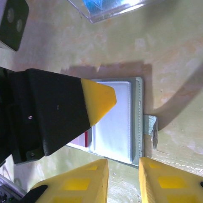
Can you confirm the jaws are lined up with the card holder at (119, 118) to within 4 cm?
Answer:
Yep.
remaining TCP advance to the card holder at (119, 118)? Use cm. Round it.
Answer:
10 cm.
